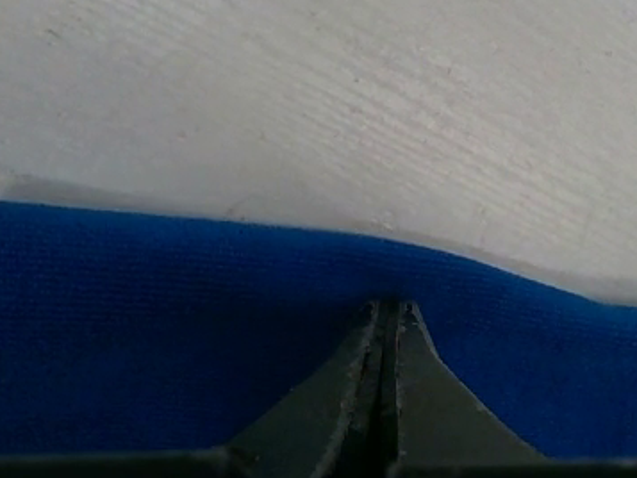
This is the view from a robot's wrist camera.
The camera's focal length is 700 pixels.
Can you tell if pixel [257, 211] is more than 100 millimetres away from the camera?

Yes.

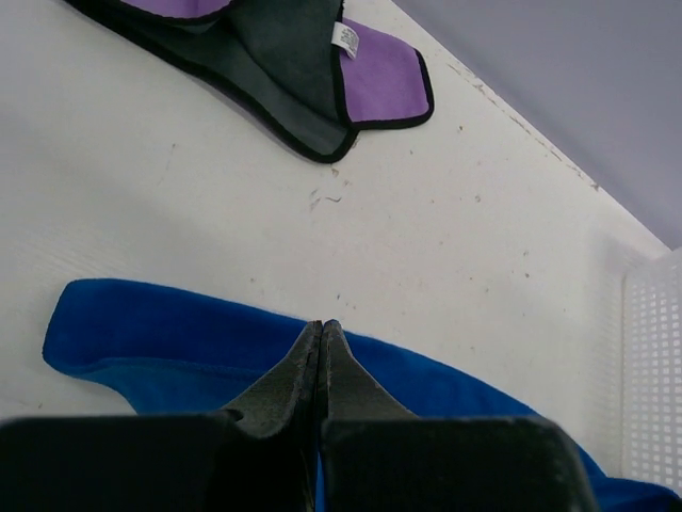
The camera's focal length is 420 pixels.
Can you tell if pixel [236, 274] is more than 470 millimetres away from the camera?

No.

